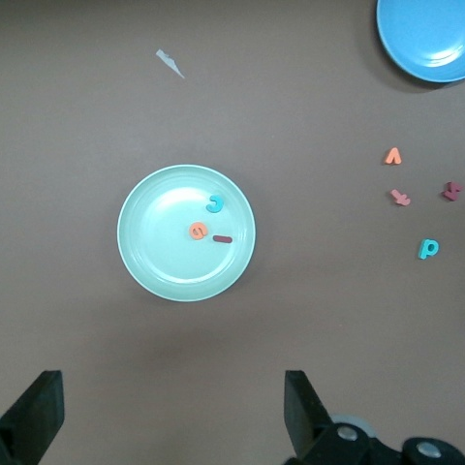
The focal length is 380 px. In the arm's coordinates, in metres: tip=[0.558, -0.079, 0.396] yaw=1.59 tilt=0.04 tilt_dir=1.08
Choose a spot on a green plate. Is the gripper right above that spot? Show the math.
Green plate: pixel (179, 266)
Where the gripper would land: (182, 250)
Error right in the picture ≈ -0.004 m
Error up in the picture ≈ -0.025 m
Picture right, in the arm's axes = (cos(yaw), sin(yaw)) = (cos(1.59), sin(1.59)) = (-0.019, 1.000)
Picture up, in the arm's axes = (-sin(yaw), cos(yaw)) = (-1.000, -0.019)
Move = error right × picture right + error up × picture up = -0.004 × (-0.019, 1.000) + (-0.025) × (-1.000, -0.019) = (0.025, -0.004) m
New position = tip + move = (0.558, -0.079) + (0.025, -0.004) = (0.583, -0.083) m
Distance to move = √(0.025² + (-0.004)²) = 0.025 m
Lined up (within 0.02 m)? 0.025 ≥ 0.02, so no
